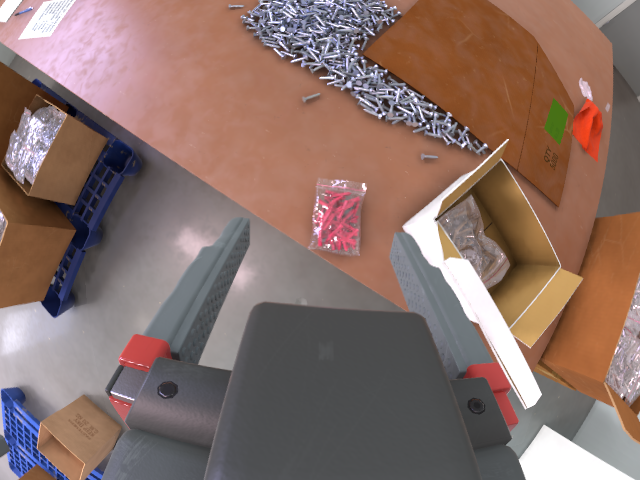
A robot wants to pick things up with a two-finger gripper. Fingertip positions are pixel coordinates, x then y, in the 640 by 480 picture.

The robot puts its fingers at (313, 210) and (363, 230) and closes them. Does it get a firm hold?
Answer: Yes

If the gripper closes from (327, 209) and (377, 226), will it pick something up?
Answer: No

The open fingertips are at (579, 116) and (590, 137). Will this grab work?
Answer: Yes

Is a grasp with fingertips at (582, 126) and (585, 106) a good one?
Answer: No

